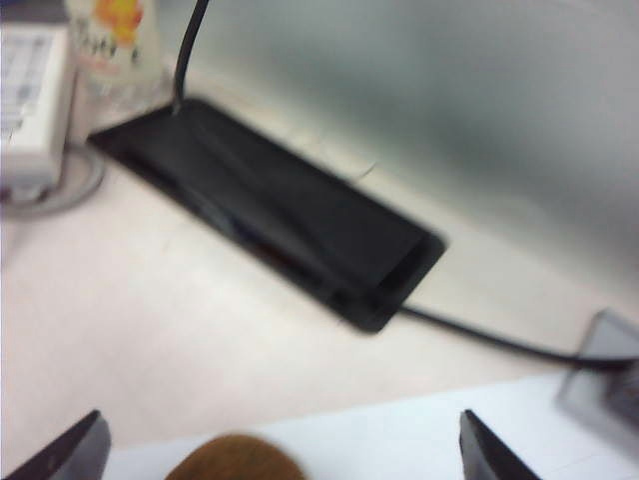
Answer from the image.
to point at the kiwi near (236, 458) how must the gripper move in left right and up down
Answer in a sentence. You'd go 2.4 cm to the left and 7.2 cm down.
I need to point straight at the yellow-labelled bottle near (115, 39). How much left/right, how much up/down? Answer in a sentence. Move the gripper 15.3 cm to the left and 3.0 cm up.
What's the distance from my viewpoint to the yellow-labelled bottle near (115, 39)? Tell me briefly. 33.9 cm, roughly.
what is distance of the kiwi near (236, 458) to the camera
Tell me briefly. Looks like 16.5 cm.
